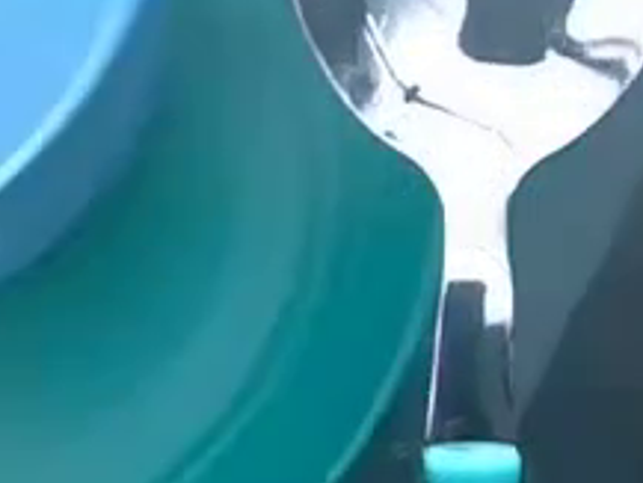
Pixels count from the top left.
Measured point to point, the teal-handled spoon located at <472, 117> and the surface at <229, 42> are 6.1 in apart.
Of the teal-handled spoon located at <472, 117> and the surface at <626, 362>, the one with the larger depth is the surface at <626, 362>.
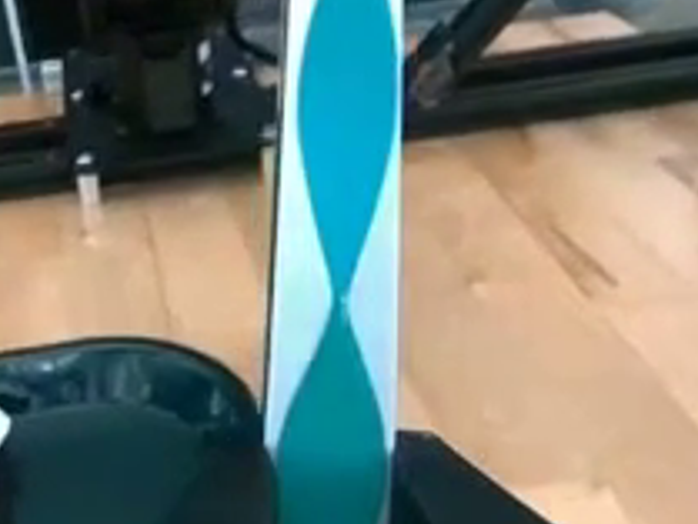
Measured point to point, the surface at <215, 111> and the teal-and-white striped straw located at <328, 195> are 21.9 in apart.
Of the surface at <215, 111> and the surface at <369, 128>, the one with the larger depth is the surface at <215, 111>.
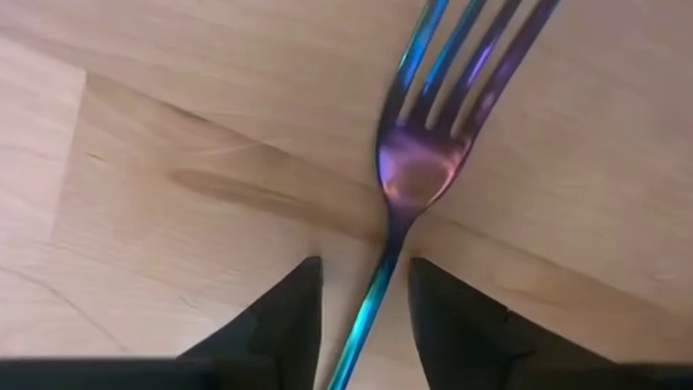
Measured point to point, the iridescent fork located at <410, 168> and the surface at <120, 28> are 2.5 in apart.
